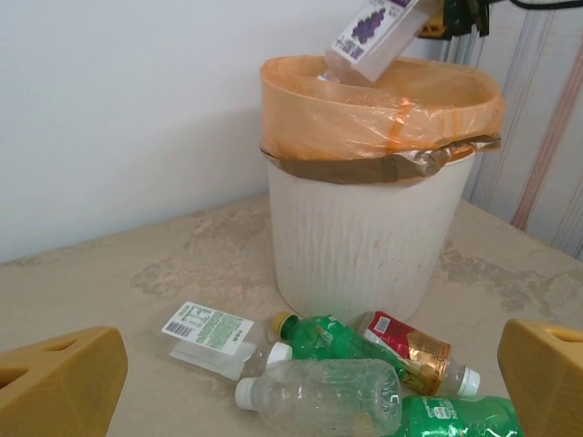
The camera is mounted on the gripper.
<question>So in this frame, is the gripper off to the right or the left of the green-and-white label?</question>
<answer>right</answer>
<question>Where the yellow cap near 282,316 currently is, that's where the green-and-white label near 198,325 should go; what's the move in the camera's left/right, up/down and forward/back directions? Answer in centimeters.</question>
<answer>right: 9.5 cm; up: 0.2 cm; forward: 2.7 cm</answer>
